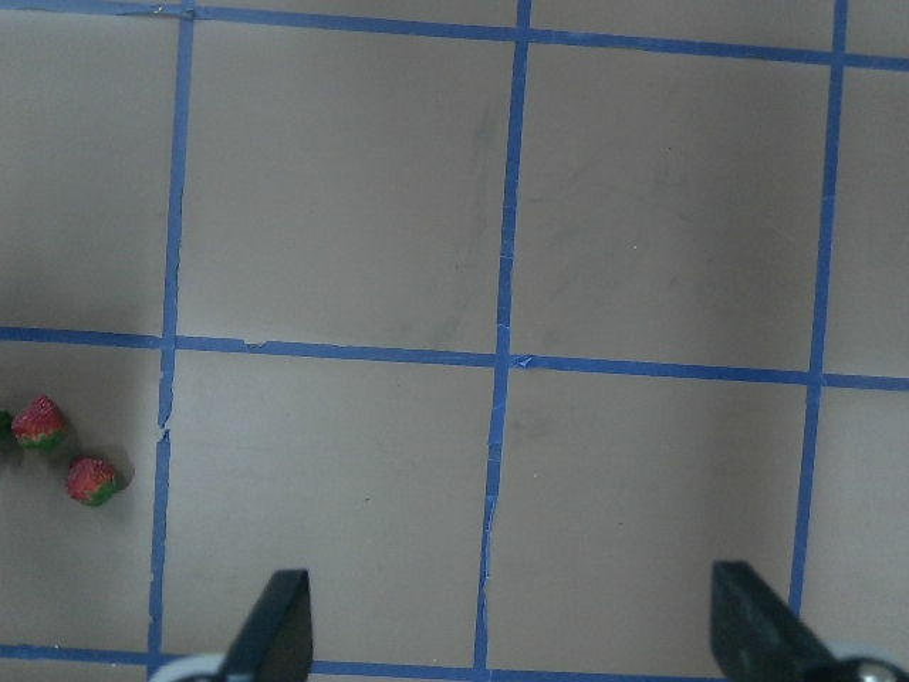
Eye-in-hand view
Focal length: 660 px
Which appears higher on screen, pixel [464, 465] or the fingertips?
pixel [464, 465]

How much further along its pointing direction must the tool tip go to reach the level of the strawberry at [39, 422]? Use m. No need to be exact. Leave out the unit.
0.29

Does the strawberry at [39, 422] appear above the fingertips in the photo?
yes

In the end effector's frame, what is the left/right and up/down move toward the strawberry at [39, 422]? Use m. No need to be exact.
0.30 left, then 0.03 down

